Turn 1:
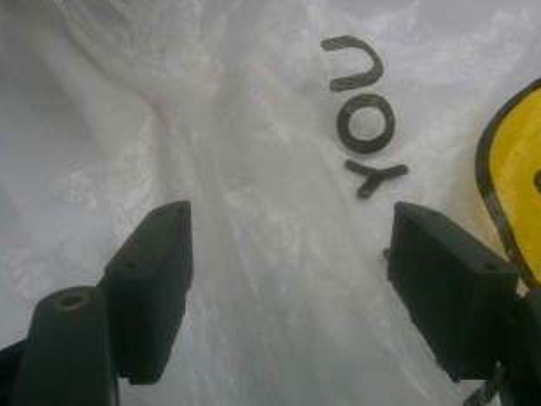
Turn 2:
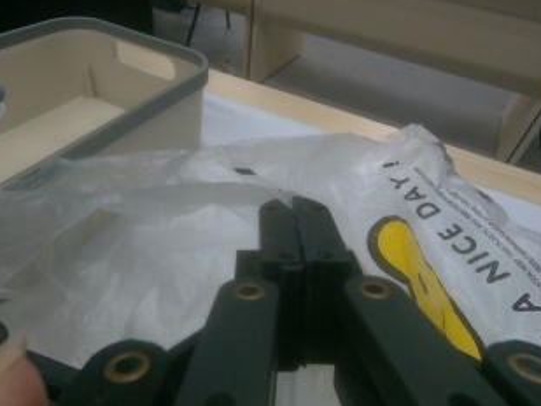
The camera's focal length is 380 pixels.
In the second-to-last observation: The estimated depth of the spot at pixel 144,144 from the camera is seventeen centimetres.
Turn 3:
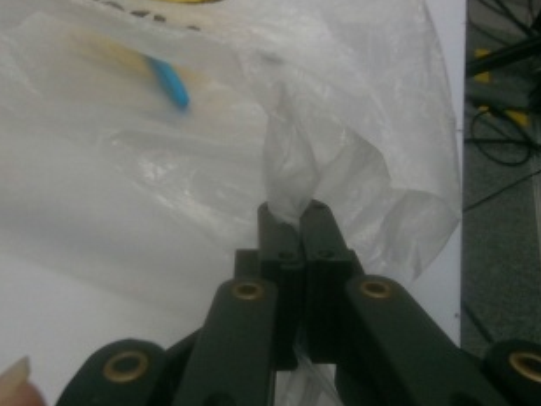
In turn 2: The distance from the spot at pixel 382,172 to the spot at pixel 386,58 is two hundred forty-one centimetres.
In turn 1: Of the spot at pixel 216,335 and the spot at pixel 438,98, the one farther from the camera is the spot at pixel 438,98.
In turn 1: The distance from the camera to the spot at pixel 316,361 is fourteen centimetres.
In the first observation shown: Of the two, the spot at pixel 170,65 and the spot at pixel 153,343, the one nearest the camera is the spot at pixel 153,343.
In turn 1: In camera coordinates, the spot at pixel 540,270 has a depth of fifteen centimetres.
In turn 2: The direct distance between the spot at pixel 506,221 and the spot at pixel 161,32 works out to two hundred forty-five centimetres.
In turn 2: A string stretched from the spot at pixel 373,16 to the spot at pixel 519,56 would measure fifty-four centimetres.
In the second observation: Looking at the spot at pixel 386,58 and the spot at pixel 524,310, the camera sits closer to the spot at pixel 524,310.
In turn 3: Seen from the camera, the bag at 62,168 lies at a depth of twenty-one centimetres.
